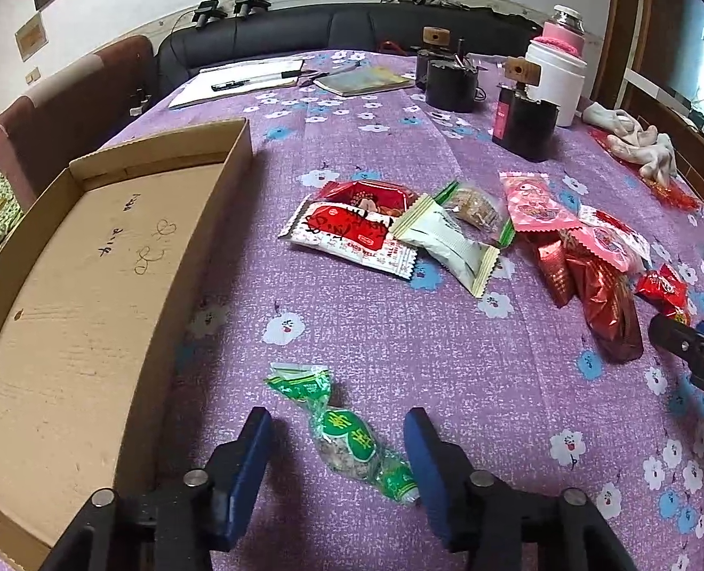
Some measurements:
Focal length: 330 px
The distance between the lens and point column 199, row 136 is 22.6 cm.
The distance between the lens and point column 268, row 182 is 22.3 cm.
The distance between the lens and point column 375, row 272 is 17.0 cm.
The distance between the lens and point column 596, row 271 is 14.3 cm.
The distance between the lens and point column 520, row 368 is 13.5 cm.
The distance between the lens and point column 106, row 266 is 17.3 cm.
